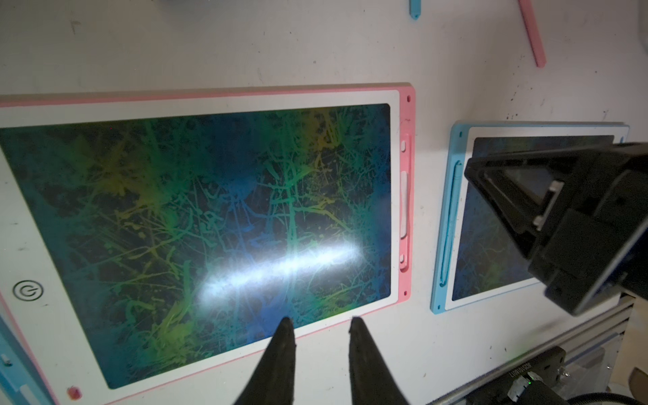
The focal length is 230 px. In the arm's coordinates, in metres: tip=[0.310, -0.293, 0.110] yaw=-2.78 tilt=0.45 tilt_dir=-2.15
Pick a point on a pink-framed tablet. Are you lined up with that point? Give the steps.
Pink-framed tablet: pixel (199, 215)
Spot straight below the gripper: (281, 245)
Error right in the picture ≈ -0.054 m
Error up in the picture ≈ 0.029 m
Picture right, in the arm's axes = (cos(yaw), sin(yaw)) = (cos(-2.78), sin(-2.78)) = (-0.935, -0.354)
Picture up, in the arm's axes = (-sin(yaw), cos(yaw)) = (0.354, -0.935)
Move = error right · picture right + error up · picture up = -0.054 · (-0.935, -0.354) + 0.029 · (0.354, -0.935) = (0.061, -0.008) m
New position = tip + move = (0.310, -0.293) + (0.061, -0.008) = (0.371, -0.301) m
Length of the move = √(0.061² + (-0.008)²) = 0.062 m
Lined up (within 0.02 m)? 0.062 ≥ 0.02, so no
